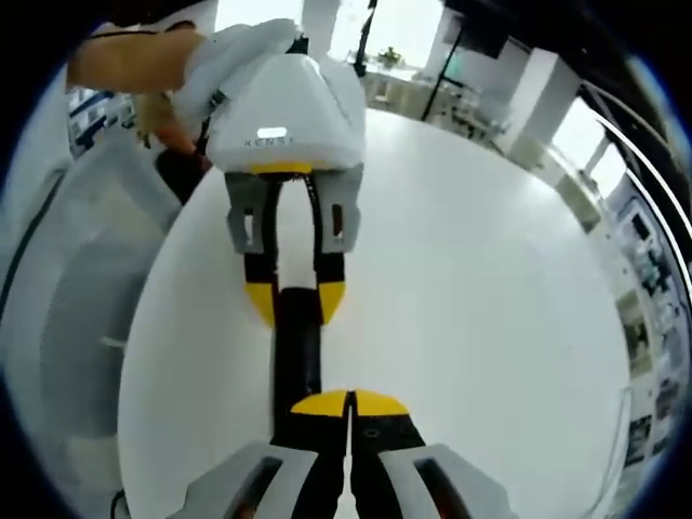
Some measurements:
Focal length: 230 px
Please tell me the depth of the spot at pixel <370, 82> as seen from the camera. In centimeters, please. ~143.6 centimeters
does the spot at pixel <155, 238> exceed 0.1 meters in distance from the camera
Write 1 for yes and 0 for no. 1
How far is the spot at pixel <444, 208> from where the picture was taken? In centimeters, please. ~32.4 centimeters
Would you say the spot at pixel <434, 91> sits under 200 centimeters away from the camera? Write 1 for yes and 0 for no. 1
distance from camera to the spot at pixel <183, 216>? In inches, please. ~9.2 inches
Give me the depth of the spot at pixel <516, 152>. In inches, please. ~87.9 inches
